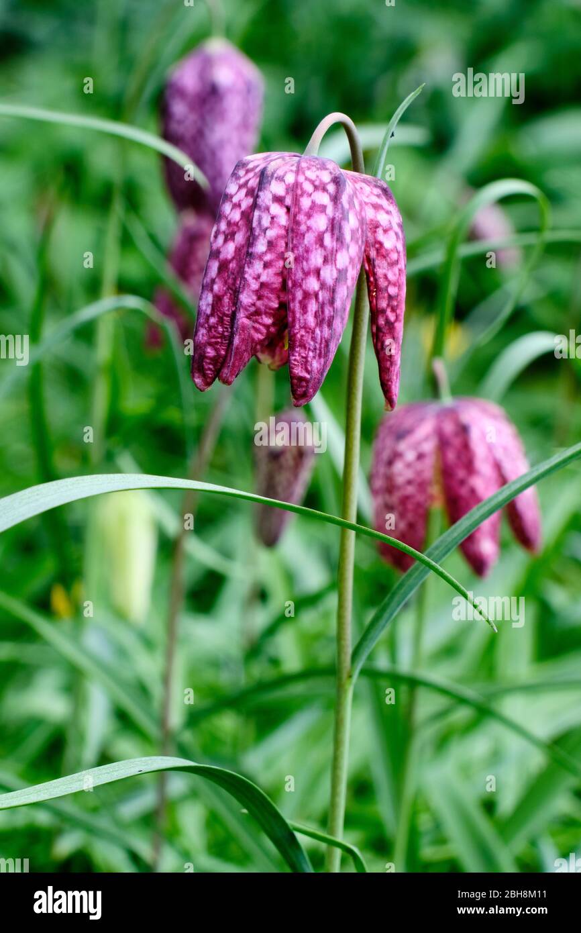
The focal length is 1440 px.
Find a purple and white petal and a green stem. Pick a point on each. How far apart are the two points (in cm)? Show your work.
Purple and white petal: pixel (384, 278), depth ~ 24.0 cm
Green stem: pixel (349, 516), depth ~ 25.3 cm
Gap in the image plane ~ 4.0 cm
Depth gap = 25.3 - 24.0 = 1.3 cm
Distance = sqrt(gap in the image plane**2 + depth gap**2) = sqrt(4.0**2 + 1.3**2) = 4.2 cm
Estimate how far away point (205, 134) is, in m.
0.373
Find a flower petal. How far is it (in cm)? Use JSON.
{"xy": [321, 270], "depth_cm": 23.1}
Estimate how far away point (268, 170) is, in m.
0.235
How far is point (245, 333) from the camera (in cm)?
23.5
